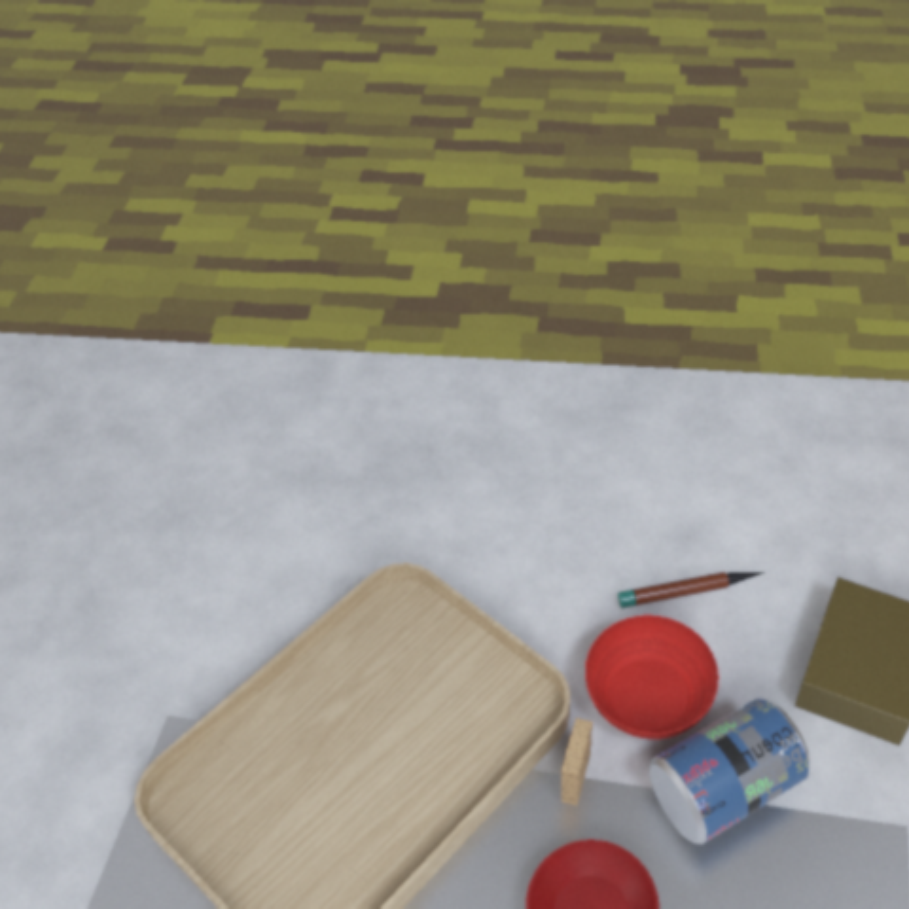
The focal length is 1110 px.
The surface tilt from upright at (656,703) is 90°.
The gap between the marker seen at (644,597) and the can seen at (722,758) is 13.7 cm.
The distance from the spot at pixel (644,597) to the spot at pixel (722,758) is 20.3 cm.
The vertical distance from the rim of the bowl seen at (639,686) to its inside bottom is 3.9 cm.
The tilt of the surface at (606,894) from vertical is 89°.
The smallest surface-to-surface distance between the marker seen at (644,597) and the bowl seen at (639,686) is 4.1 cm.
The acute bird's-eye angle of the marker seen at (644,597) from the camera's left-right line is 10°.
